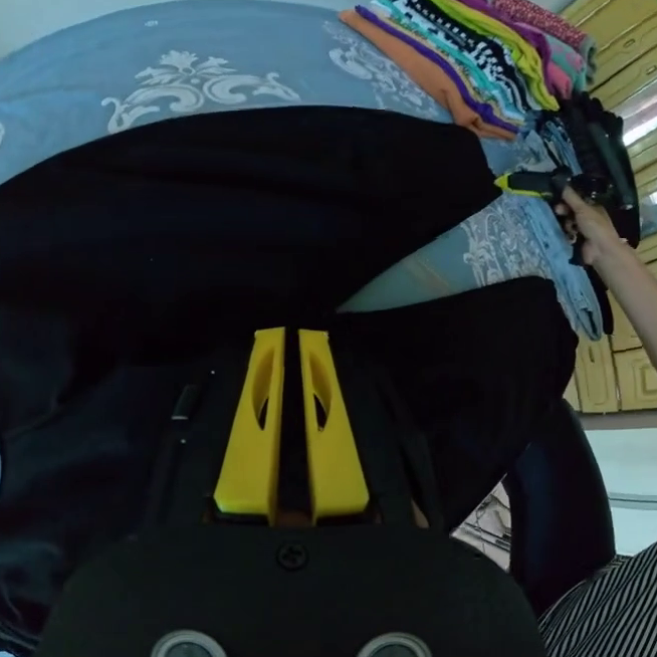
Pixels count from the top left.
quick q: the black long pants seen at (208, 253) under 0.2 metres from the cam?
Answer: No
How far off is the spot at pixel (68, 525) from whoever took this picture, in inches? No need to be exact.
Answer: 8 inches
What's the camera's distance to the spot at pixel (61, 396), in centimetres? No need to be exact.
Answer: 25 centimetres
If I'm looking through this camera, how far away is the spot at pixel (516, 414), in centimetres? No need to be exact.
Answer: 59 centimetres
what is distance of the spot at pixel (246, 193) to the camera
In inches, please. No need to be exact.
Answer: 17 inches
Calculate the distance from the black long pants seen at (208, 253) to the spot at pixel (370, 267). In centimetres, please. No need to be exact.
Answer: 28 centimetres
